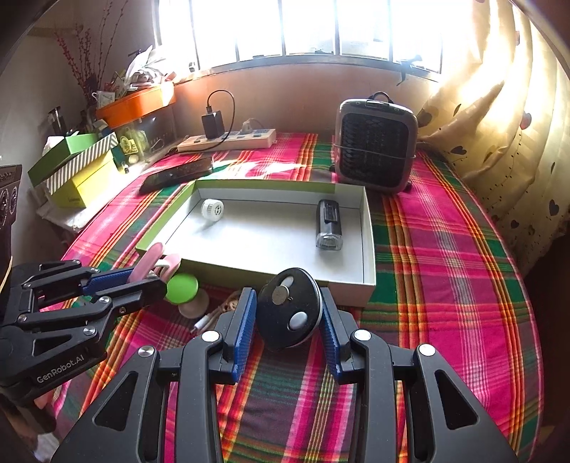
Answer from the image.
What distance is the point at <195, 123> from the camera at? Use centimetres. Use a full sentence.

The distance between the lens and the point at <195, 123> is 61.0 centimeters.

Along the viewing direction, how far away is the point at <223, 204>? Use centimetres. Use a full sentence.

Looking through the camera, the point at <223, 204> is about 27.9 centimeters away.

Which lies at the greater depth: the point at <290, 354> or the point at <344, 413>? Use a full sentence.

Of the point at <290, 354> and the point at <344, 413>, the one with the larger depth is the point at <290, 354>.

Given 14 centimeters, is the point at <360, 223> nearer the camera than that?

no

